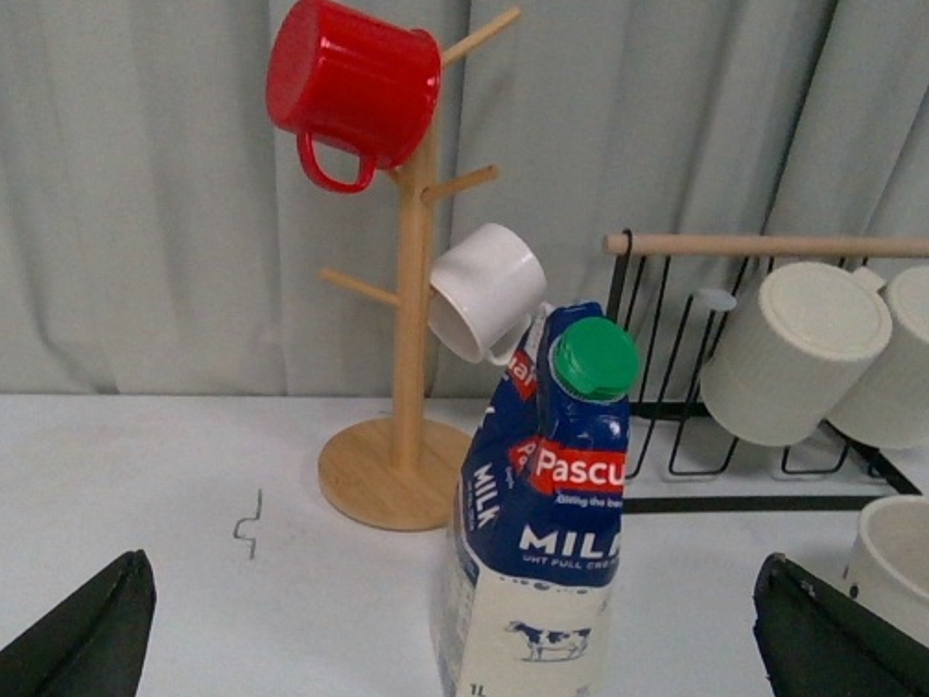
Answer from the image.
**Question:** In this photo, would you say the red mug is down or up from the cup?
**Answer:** Up.

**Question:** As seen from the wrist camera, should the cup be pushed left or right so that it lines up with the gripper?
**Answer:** Left.

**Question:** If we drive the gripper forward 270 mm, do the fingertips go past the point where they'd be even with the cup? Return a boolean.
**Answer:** False

